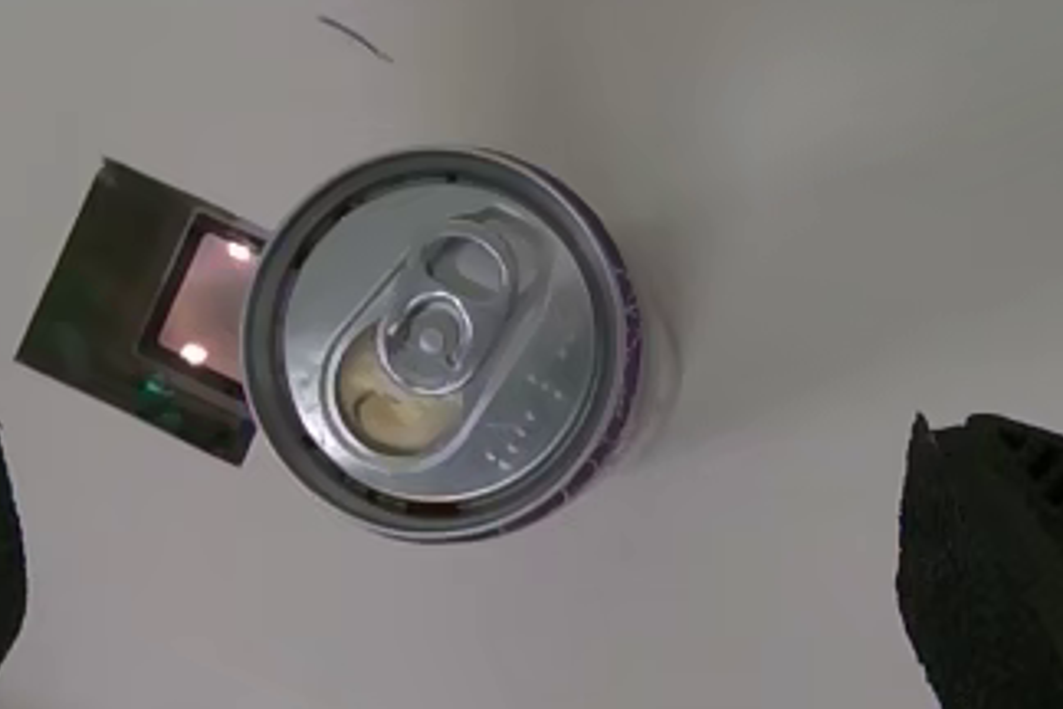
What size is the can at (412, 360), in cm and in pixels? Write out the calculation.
True size ≈ 5.6 cm
Edges: (267, 433), (619, 257)
Size in the image = √((619 − 267)² + (433 − 257)²) = 394 px
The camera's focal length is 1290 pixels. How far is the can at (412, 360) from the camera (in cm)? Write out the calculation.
Distance from the camera = focal length × true size / size in the image = 1290 × 5.6 / 394 = 18.3 cm
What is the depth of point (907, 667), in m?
0.317
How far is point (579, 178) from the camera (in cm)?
33.4
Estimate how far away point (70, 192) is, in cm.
35.3
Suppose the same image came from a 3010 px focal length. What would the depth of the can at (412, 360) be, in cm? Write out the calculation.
Distance from the camera = focal length × true size / size in the image = 3010 × 5.6 / 394 = 42.8 cm
